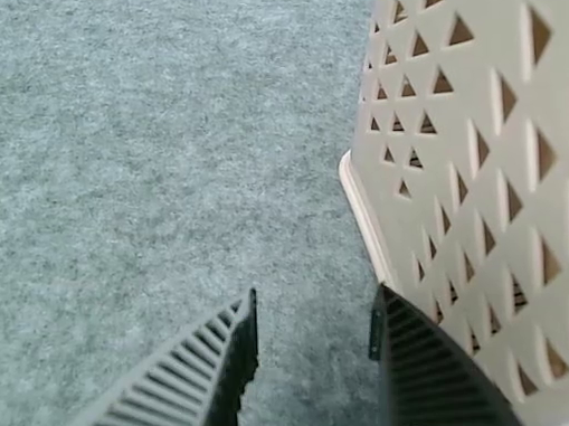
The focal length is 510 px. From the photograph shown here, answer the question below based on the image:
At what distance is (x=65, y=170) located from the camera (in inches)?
7.84

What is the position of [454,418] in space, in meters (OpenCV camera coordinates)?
(0.027, 0.033, 0.081)

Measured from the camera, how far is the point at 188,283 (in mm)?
183

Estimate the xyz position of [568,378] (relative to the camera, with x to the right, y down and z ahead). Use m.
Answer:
(0.053, 0.031, 0.095)

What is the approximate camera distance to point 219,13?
25.0 centimetres

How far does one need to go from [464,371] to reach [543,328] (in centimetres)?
2.1

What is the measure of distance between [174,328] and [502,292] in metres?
0.108

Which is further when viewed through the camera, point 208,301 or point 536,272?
point 208,301

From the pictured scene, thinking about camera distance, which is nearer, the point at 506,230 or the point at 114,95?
the point at 506,230

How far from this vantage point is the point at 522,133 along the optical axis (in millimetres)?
97

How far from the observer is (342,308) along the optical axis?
0.602ft

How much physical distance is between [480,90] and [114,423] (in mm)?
96

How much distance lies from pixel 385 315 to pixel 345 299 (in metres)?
0.069

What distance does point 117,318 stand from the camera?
0.574 ft

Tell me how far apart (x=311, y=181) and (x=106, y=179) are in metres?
0.081

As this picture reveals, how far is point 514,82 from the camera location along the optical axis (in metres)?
0.097

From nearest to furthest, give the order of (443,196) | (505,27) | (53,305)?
(505,27) < (443,196) < (53,305)

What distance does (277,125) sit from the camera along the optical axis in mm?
219

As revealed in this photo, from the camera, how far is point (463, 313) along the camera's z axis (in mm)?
124

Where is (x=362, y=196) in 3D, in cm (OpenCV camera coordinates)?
(3.0, -0.6, 19.5)

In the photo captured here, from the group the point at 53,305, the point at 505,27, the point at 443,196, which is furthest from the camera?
the point at 53,305

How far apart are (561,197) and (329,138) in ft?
0.443
